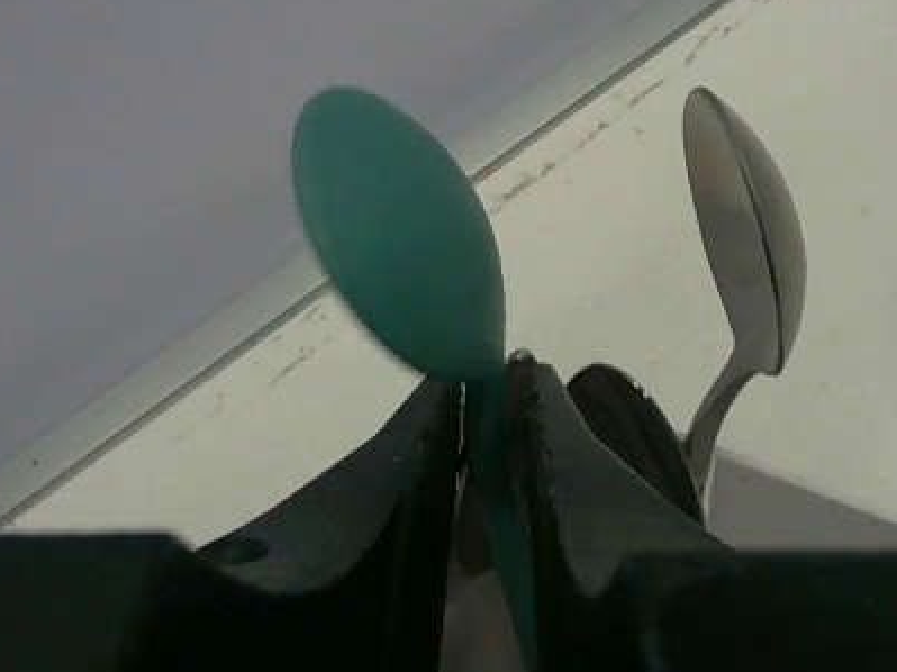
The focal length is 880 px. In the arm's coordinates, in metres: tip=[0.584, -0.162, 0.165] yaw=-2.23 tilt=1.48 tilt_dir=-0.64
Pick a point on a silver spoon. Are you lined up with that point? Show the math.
Silver spoon: pixel (745, 216)
Spot straight below the gripper: (484, 425)
Gap right in the image ~ 0.046 m
Gap up in the image ~ 0.022 m
Image right, in the arm's axes = (cos(yaw), sin(yaw)) = (cos(-2.23), sin(-2.23)) = (-0.612, -0.790)
Image up, in the arm's axes = (-sin(yaw), cos(yaw)) = (0.790, -0.612)
Move = gap right * image right + gap up * image up = 0.046 * (-0.612, -0.790) + 0.022 * (0.790, -0.612) = (-0.011, -0.050) m
Goal = tip + move = (0.584, -0.162) + (-0.011, -0.050) = (0.573, -0.212) m
Distance to move = sqrt((-0.011)**2 + (-0.050)**2) = 0.051 m
Lined up (within 0.02 m)? 0.051 >= 0.02, so no
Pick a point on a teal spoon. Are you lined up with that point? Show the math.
Teal spoon: pixel (396, 241)
Spot straight below the gripper: (484, 425)
Gap right in the image ~ 0.000 m
Gap up in the image ~ 0.002 m
Image right, in the arm's axes = (cos(yaw), sin(yaw)) = (cos(-2.23), sin(-2.23)) = (-0.612, -0.790)
Image up, in the arm's axes = (-sin(yaw), cos(yaw)) = (0.790, -0.612)
Move = gap right * image right + gap up * image up = 0.000 * (-0.612, -0.790) + 0.002 * (0.790, -0.612) = (0.002, -0.001) m
Goal = tip + move = (0.584, -0.162) + (0.002, -0.001) = (0.586, -0.163) m
Distance to move = sqrt(0.002**2 + (-0.001)**2) = 0.002 m
Lined up (within 0.02 m)? 0.002 < 0.02, so yes
